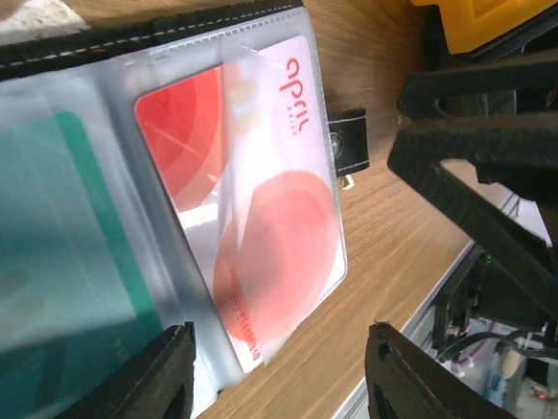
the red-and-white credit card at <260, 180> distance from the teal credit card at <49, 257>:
5.2 cm.
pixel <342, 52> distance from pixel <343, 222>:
7.1 cm.
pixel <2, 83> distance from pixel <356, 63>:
12.9 cm.
